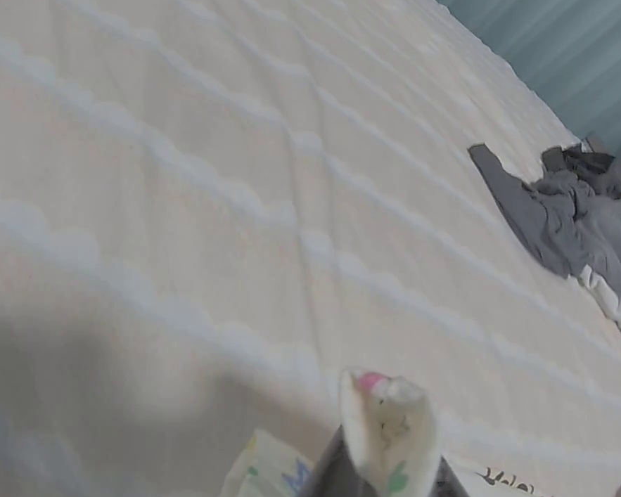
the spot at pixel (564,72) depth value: 119.8 centimeters
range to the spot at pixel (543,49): 114.4 centimeters
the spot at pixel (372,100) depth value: 34.9 centimeters
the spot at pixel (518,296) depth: 31.7 centimeters
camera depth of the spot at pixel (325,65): 33.4 centimeters
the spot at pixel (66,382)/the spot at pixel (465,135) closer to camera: the spot at pixel (66,382)
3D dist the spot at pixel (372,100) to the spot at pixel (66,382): 33.8 centimeters
